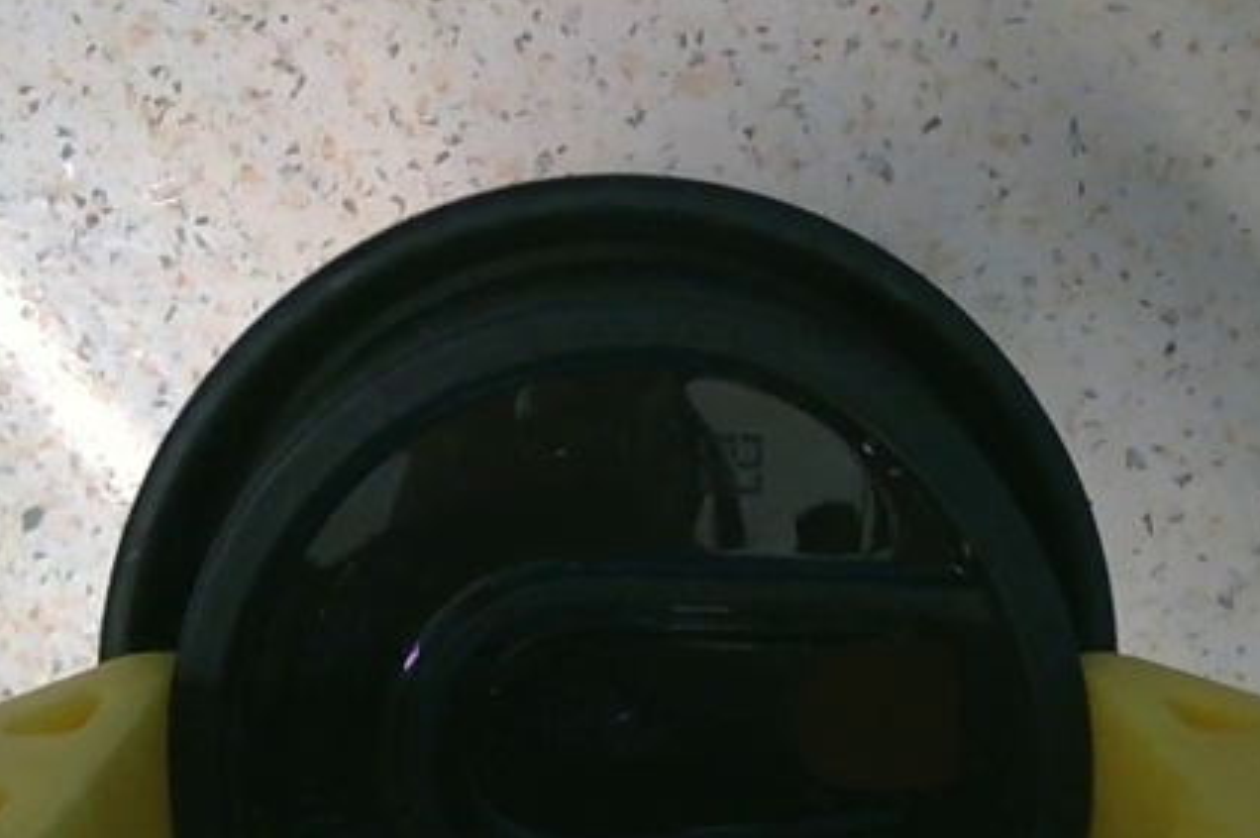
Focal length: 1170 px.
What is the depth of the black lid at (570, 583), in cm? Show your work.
True size ≈ 8.2 cm
Opposite edges: (114, 583), (1106, 583)
Apparent size = 1106 - 114 = 992 px
Distance from the camera = focal length · true size / apparent size = 1170 · 8.2 / 992 = 9.7 cm
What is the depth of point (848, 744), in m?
0.089
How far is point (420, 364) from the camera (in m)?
0.086
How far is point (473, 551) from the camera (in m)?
0.089
